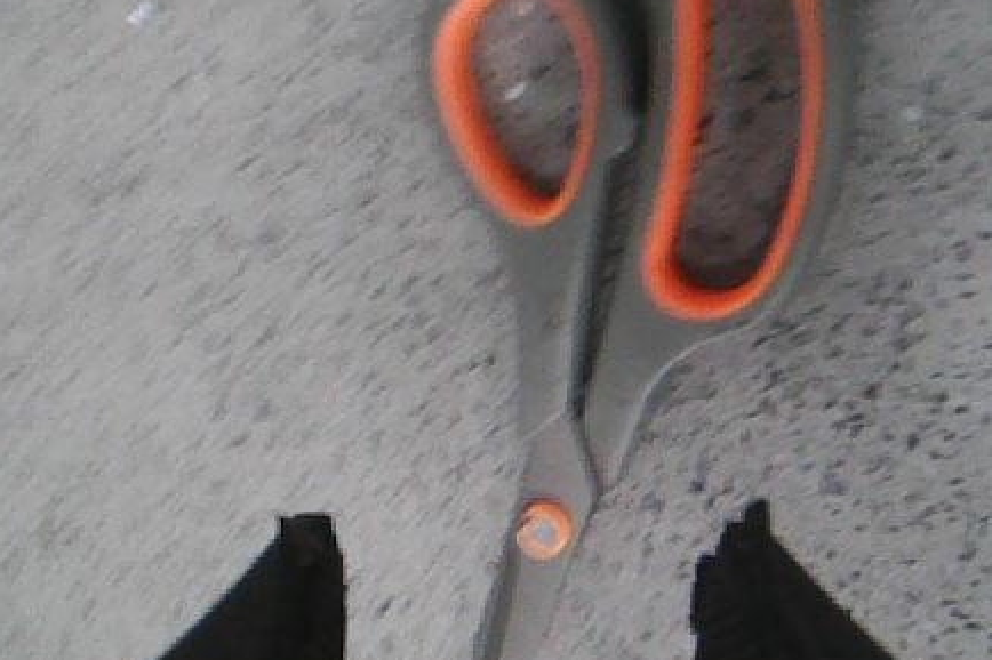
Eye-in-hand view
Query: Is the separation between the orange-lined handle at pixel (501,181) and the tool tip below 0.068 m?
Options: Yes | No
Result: No
